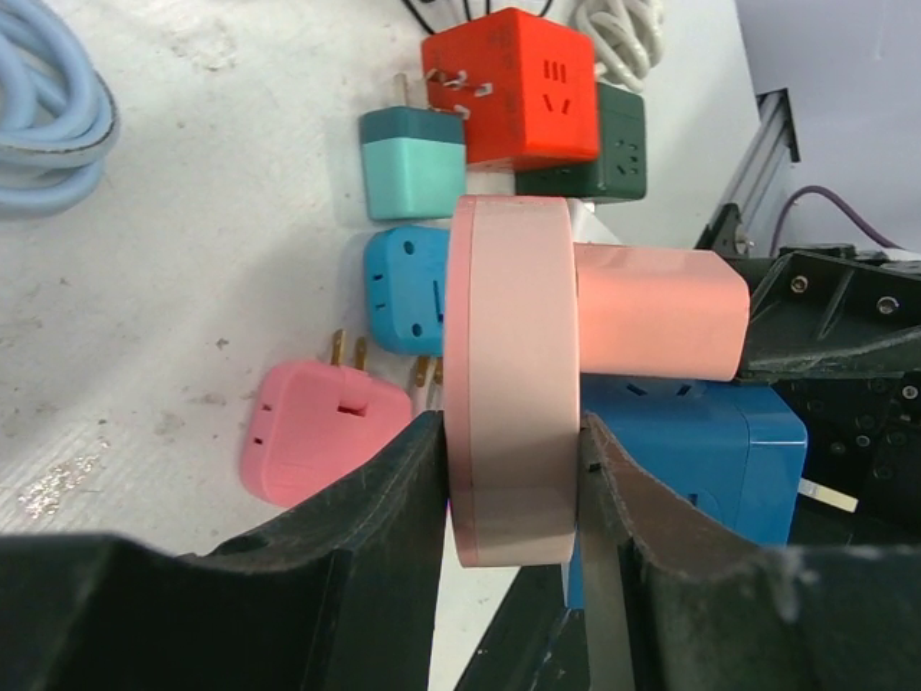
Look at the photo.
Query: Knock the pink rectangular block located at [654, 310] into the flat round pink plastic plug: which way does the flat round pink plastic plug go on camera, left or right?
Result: left
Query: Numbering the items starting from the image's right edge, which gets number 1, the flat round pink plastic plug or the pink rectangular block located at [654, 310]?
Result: the pink rectangular block
